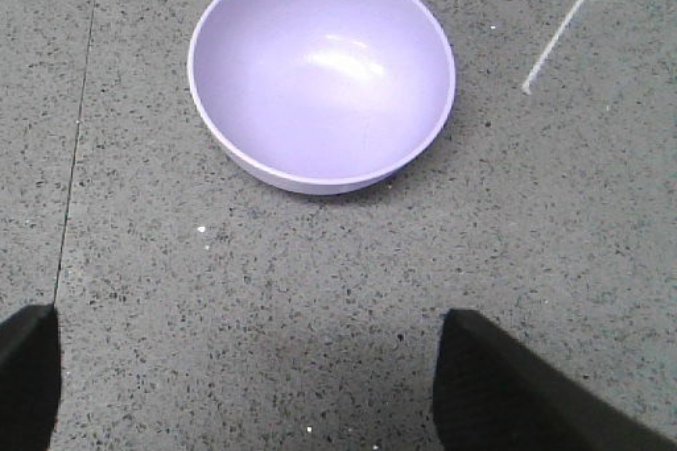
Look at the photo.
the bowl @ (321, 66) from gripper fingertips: 27.6 centimetres.
